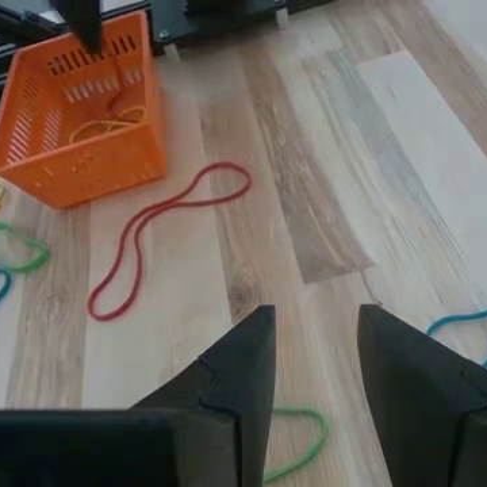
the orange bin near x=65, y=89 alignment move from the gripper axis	19.5 centimeters to the left, 5.0 centimeters up.
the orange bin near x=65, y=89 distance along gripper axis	30.7 centimeters.
